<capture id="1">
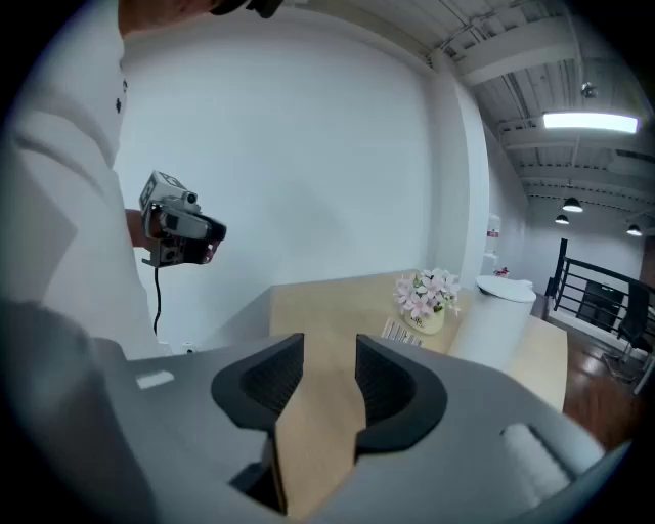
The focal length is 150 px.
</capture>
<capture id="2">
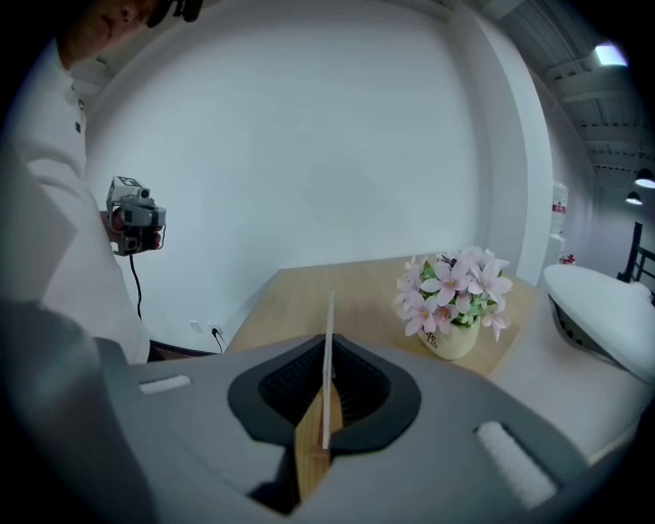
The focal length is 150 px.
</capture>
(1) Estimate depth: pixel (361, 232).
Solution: Maybe 26.6 inches.
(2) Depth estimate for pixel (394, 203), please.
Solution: It's 24.9 inches away.
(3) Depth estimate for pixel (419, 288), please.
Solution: I'd estimate 8.3 inches.
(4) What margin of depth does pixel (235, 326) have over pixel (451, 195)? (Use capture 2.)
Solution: About 10.4 inches.
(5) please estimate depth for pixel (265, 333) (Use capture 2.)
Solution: Its depth is about 13.9 inches.
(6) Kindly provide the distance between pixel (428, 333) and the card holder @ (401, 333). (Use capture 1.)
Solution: Straight line: 10.1 inches.
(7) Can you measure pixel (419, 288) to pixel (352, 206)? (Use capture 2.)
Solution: Roughly 20.1 inches.
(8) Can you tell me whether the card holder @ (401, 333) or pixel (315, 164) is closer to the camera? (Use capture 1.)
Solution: The card holder @ (401, 333) is closest.
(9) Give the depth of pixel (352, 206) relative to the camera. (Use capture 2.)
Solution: About 25.2 inches.
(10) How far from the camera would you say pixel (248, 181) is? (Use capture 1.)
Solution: About 24.7 inches.
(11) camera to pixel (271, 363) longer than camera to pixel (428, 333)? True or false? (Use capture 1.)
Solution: False.
